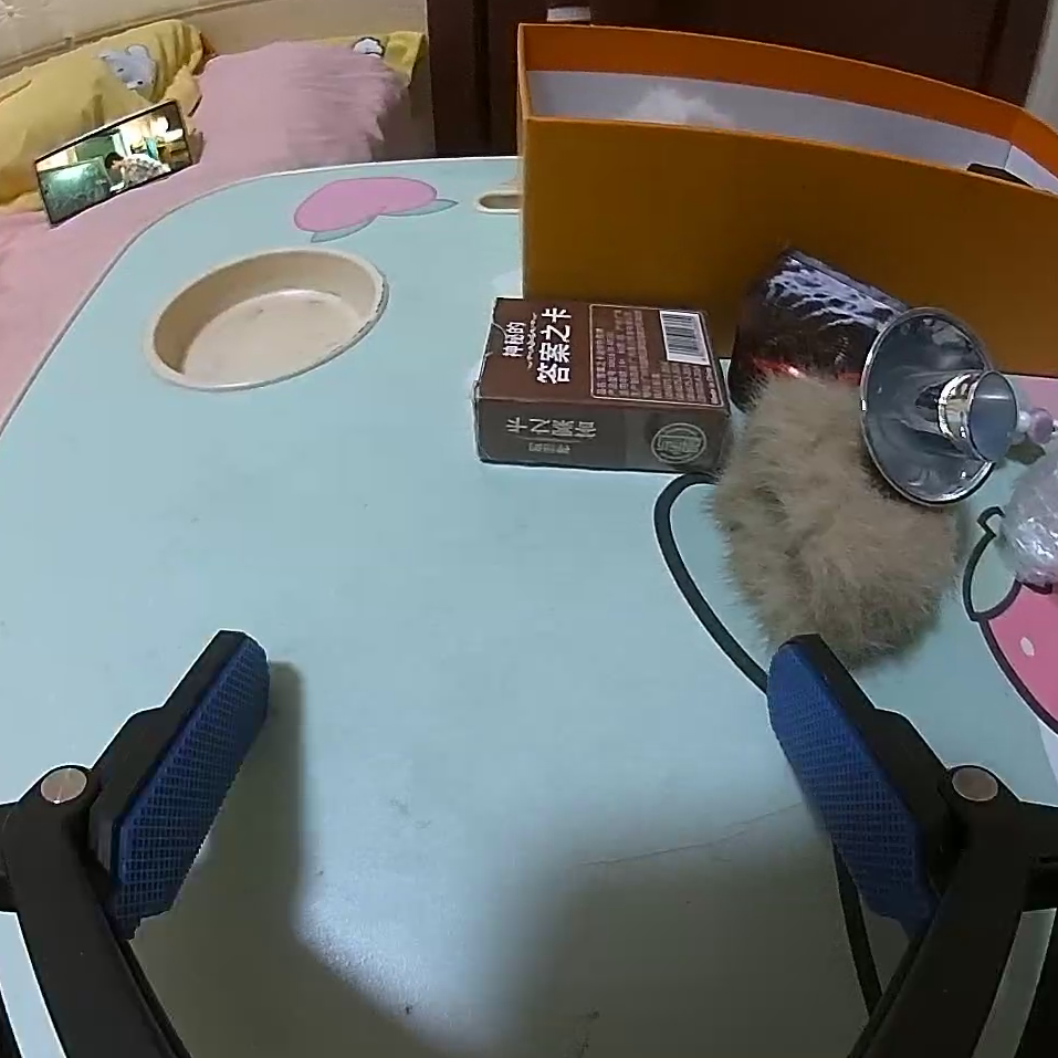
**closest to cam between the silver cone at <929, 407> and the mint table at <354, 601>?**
The silver cone.

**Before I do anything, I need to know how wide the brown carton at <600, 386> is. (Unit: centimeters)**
Approx. 6 centimeters.

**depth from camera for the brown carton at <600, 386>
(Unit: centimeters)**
Approx. 14 centimeters.

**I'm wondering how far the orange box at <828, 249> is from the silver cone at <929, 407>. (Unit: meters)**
Approx. 0.07 meters.

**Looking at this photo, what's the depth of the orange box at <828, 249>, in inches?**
Approx. 6 inches.

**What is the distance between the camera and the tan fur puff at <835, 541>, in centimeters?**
Approx. 11 centimeters.

